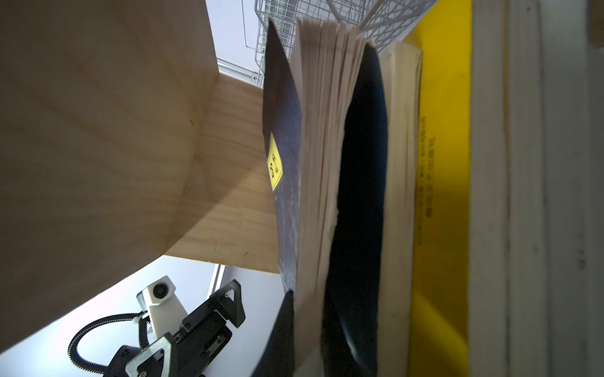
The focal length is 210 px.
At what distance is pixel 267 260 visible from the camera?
0.825ft

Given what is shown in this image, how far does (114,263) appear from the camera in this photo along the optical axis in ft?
0.440

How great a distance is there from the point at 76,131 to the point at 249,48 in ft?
1.506

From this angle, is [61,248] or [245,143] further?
[245,143]

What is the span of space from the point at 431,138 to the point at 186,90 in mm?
178

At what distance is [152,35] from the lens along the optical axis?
4.33 inches

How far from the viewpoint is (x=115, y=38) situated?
8.6 cm

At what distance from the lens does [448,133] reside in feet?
0.222

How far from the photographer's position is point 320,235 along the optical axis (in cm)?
7.2

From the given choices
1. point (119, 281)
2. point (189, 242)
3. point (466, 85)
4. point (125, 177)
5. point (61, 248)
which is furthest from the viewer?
point (189, 242)

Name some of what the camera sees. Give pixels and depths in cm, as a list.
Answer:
- yellow book (441, 163): 6.9 cm

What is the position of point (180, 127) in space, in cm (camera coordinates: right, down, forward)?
(-10.4, -4.2, 17.7)

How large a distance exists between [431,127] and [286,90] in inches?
2.16

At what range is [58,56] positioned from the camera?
6.6 centimetres

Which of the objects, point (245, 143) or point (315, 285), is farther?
point (245, 143)

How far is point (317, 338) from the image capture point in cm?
6.7

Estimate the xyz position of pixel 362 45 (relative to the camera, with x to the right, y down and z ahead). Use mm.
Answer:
(19, -42, 71)

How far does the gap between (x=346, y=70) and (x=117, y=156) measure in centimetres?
11.7
